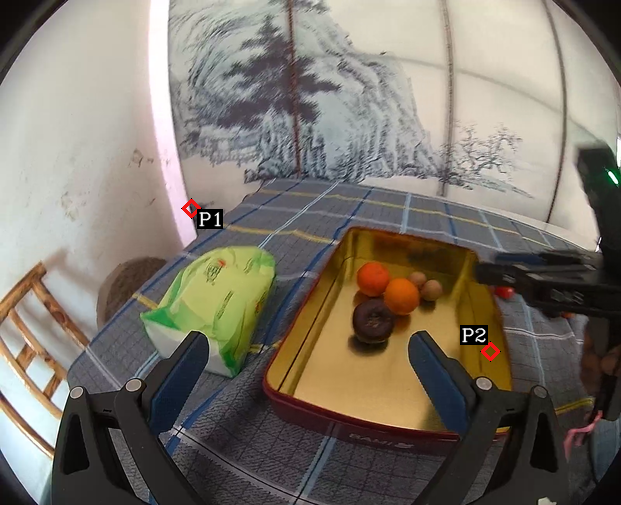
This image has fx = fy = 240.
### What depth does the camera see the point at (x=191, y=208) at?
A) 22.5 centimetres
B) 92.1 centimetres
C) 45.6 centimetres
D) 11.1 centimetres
B

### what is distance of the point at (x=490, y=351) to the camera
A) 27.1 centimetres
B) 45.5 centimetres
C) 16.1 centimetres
C

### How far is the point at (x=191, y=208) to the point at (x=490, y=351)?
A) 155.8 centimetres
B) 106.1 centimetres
B

